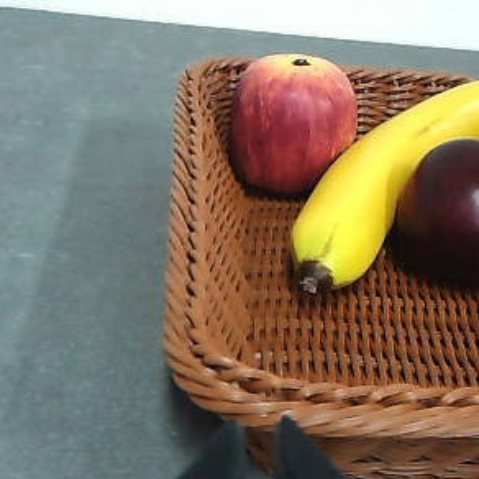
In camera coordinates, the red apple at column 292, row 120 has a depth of 38.0 centimeters.
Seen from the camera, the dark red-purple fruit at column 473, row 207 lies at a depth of 32.8 centimeters.
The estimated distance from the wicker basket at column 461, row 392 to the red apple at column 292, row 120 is 20.1 centimeters.
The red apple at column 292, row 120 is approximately 6.8 centimeters in width.
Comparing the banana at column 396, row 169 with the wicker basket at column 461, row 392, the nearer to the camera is the wicker basket.
